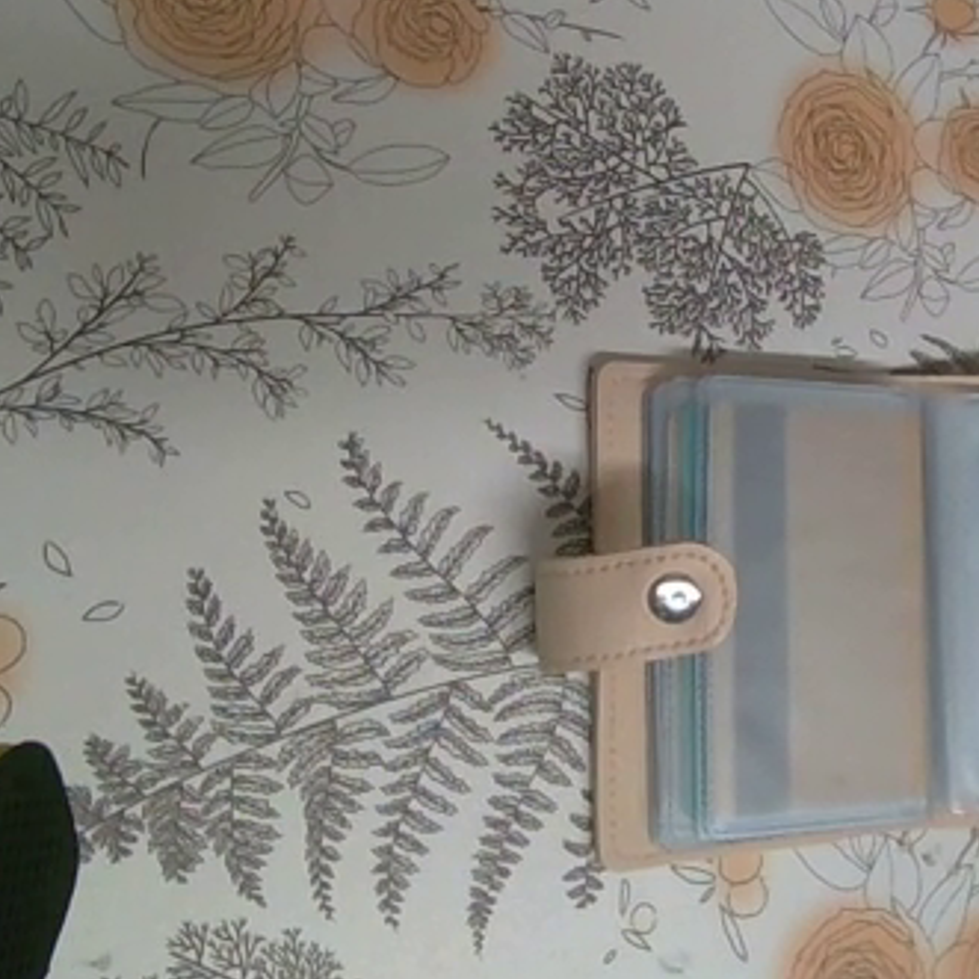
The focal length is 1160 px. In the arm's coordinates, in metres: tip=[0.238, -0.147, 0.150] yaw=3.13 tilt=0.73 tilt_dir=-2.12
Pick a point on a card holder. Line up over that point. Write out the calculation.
Card holder: at (874, 598)
Going straight down, the gripper lands at: (322, 662)
Gap right in the image ≈ 0.118 m
Gap up in the image ≈ 0.009 m
Image right, in the arm's axes = (cos(yaw), sin(yaw)) = (cos(3.13), sin(3.13)) = (-1.000, 0.012)
Image up, in the arm's axes = (-sin(yaw), cos(yaw)) = (-0.012, -1.000)
Move = gap right × image right + gap up × image up = 0.118 × (-1.000, 0.012) + 0.009 × (-0.012, -1.000) = (-0.118, -0.008) m
Target = tip + move = (0.238, -0.147) + (-0.118, -0.008) = (0.120, -0.155) m
Length of the move = √((-0.118)² + (-0.008)²) = 0.118 m
Lined up before the move (within 0.02 m)? 0.118 ≥ 0.02, so no
